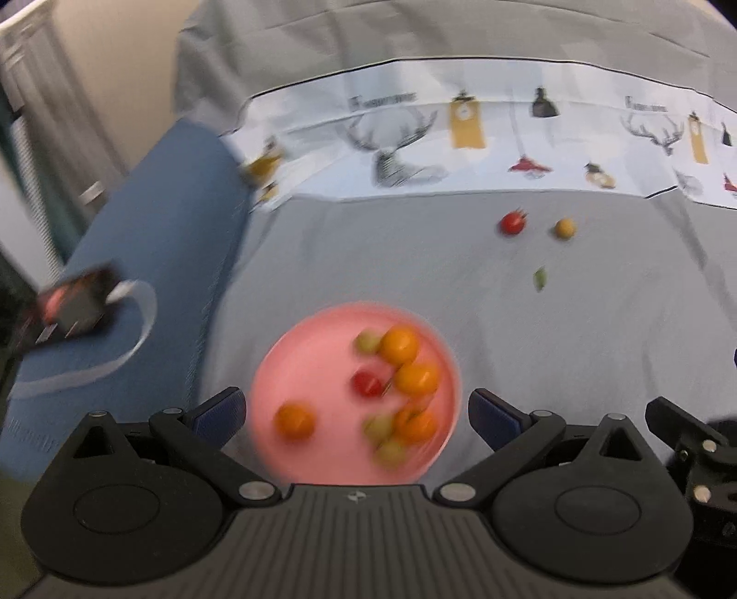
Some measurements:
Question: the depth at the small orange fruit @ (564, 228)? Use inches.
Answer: Around 15.7 inches

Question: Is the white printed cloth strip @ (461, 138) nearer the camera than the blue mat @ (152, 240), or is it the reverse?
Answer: The blue mat

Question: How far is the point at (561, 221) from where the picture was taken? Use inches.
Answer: Around 15.8 inches

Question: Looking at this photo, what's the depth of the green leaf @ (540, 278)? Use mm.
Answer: Around 380 millimeters

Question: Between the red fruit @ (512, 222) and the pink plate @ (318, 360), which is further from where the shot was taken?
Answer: The red fruit

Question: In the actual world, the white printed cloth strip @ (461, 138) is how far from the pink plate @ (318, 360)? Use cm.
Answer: Around 47.7 centimeters

